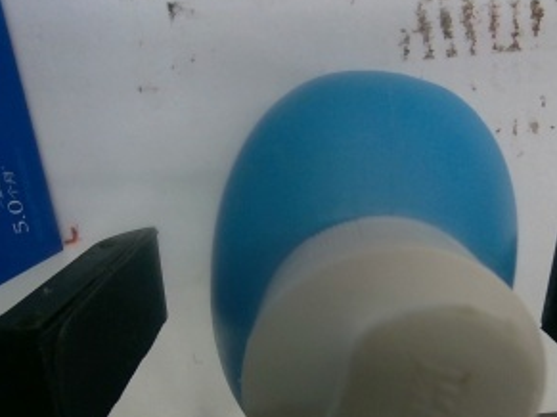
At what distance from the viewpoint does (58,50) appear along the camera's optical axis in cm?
22.0

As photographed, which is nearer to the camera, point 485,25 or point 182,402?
point 485,25

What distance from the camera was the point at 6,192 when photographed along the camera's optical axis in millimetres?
206

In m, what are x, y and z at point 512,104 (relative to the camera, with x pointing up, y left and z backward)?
(0.054, -0.122, -0.208)

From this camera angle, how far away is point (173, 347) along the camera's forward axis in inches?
10.13

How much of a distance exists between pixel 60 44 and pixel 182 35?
0.205 feet

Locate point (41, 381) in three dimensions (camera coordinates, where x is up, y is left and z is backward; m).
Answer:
(-0.025, 0.035, -0.063)

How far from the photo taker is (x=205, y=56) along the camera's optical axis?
215mm

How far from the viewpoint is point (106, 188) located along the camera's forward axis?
23.6cm

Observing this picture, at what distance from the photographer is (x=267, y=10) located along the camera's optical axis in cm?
20.7

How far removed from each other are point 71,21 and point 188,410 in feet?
0.764

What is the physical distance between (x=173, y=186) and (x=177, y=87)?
0.172 feet

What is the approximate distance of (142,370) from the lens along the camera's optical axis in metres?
0.263

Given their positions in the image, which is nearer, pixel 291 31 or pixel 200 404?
pixel 291 31

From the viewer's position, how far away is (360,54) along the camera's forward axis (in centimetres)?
20.8

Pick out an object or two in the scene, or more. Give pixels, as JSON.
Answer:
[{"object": "blue bottle", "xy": [364, 207]}]

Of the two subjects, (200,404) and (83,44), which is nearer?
(83,44)
